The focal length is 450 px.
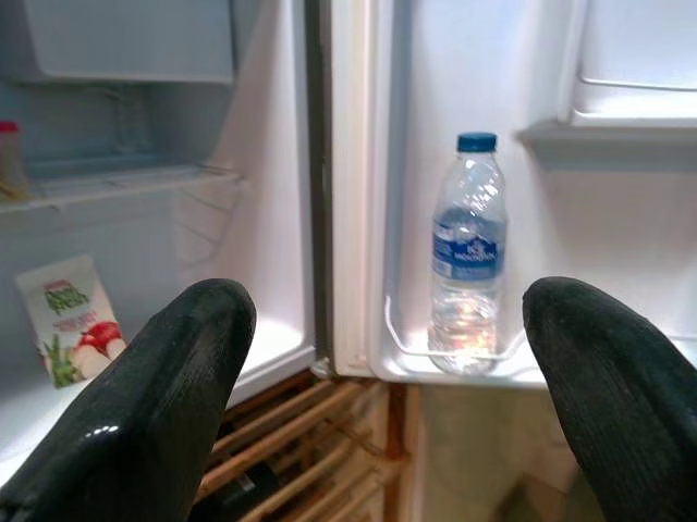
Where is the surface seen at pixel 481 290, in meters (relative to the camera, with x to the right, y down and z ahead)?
(0.110, 0.022, 0.370)

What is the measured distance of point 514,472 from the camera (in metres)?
0.817

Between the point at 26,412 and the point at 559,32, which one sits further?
the point at 26,412

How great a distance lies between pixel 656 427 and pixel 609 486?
0.054 feet

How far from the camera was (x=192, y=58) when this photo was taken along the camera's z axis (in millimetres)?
432

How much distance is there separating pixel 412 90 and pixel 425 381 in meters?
0.265

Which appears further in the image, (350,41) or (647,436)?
(350,41)

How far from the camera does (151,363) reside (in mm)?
64

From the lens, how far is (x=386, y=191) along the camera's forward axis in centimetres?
38.3

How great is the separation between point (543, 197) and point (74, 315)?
47.3 cm

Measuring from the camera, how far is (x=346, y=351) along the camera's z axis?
492 mm

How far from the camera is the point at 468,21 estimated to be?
35.4cm

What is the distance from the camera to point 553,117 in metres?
0.332

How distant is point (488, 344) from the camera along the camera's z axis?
1.315ft

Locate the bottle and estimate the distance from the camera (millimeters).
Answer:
[468, 250], 356 millimeters

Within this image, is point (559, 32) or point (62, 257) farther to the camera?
point (62, 257)

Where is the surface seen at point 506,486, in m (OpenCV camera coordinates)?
(0.294, 0.419, 0.828)

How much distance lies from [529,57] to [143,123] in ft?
1.778
